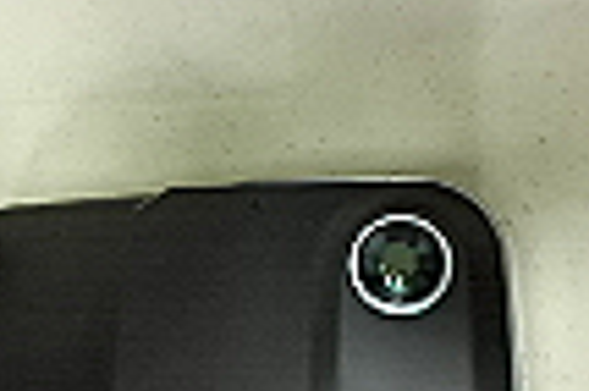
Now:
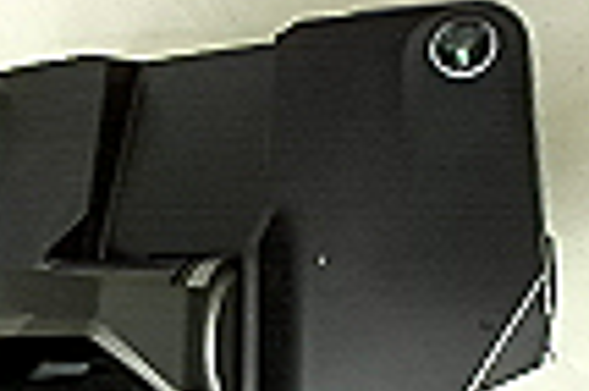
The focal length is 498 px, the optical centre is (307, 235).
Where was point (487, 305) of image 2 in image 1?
out of view
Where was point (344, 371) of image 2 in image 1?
out of view
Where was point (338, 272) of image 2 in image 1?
out of view
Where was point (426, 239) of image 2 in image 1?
out of view
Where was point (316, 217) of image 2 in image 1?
out of view
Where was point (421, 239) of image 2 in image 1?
out of view
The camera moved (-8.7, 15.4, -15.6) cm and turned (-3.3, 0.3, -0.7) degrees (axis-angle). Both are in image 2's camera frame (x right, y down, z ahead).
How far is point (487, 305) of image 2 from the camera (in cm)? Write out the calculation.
In image 1: out of view, so can't triangulate
Depth: about 38.3 cm
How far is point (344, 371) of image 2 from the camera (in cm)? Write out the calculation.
In image 1: out of view, so can't triangulate
Depth: about 39.2 cm
